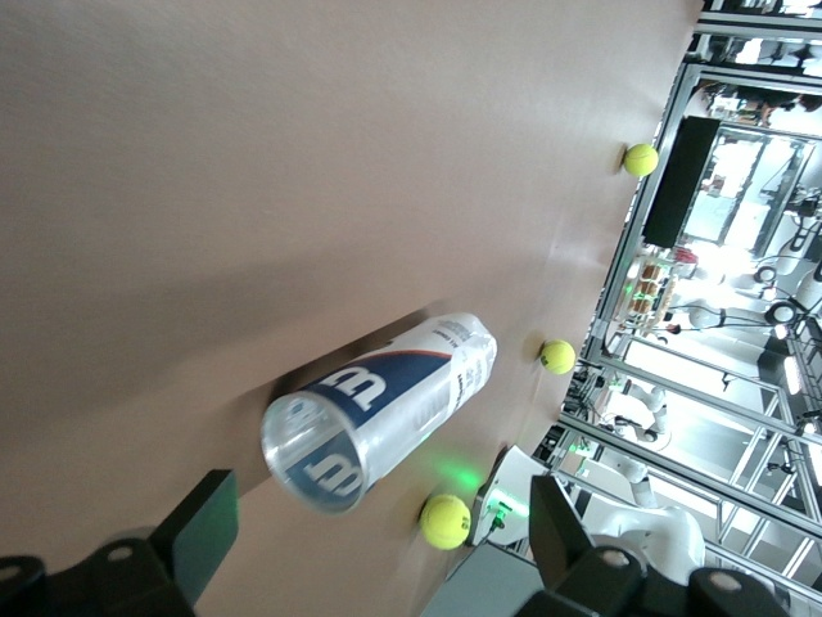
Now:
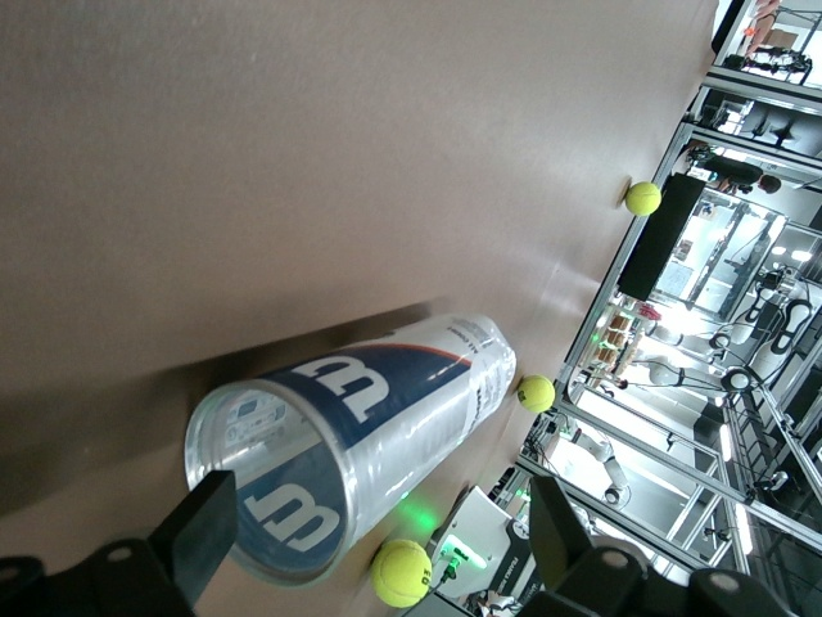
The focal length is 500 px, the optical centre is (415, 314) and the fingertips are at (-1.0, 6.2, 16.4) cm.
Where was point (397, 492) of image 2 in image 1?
[398, 452]
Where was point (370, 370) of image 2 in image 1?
[372, 375]
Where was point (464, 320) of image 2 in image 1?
[448, 321]
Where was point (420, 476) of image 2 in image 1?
[418, 441]
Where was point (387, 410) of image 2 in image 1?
[384, 400]
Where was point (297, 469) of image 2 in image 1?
[337, 444]
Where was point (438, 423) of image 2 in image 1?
[425, 403]
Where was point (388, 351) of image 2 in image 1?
[385, 358]
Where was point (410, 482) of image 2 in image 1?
[408, 445]
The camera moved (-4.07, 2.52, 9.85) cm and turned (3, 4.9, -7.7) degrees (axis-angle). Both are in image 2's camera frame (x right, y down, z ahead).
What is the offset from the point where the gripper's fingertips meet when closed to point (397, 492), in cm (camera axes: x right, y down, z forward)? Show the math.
Same point in image 1: (398, 452)
Lens distortion: small
With the camera's turn undone = (398, 452) rotated by (-3, -4.9, 7.7) degrees = (334, 475)
Shift in x = 334 - 397 = -63 px
Pixels from centre = 334 - 415 = -81 px
Depth = (focal length * move right - pixels from centre * move ahead) / shift = (500 * (-4.07) - (-81) * 9.85) / (-63) = (-2035 - (-797.85)) / (-63) = -1237.15 / (-63) = 19.6 cm
Right of the camera = (x - centre x) * depth / focal length = (397 - 415) * 19.6 / 500 = -0.7 cm
Down from the camera = (y - centre y) * depth / focal length = (492 - 314) * 19.6 / 500 = 7.0 cm
From the fingertips = (right, down, depth) - fingertips = (-0.7, 7.0, 19.6) - (-1.0, 6.2, 16.4) = (0.3, 0.8, 3.2) cm
If I closed now, would that point be between the fingertips? no
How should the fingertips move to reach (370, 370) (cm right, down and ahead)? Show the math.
Same point in image 1: (372, 375)
Lens distortion: small
With the camera's turn undone = (372, 375) rotated by (-3, -4.9, 7.7) degrees = (318, 393)
Shift in x = 318 - 370 = -52 px
Pixels from centre = 318 - 415 = -97 px
Depth = (focal length * move right - pixels from centre * move ahead) / shift = (500 * (-4.07) - (-97) * 9.85) / (-52) = (-2035 - (-955.45)) / (-52) = -1079.55 / (-52) = 20.8 cm
Right of the camera = (x - centre x) * depth / focal length = (370 - 415) * 20.8 / 500 = -1.9 cm
Down from the camera = (y - centre y) * depth / focal length = (370 - 314) * 20.8 / 500 = 2.3 cm
From the fingertips = (right, down, depth) - fingertips = (-1.9, 2.3, 20.8) - (-1.0, 6.2, 16.4) = (-0.9, -3.9, 4.4) cm
If I closed now, would that point be between the fingertips? no
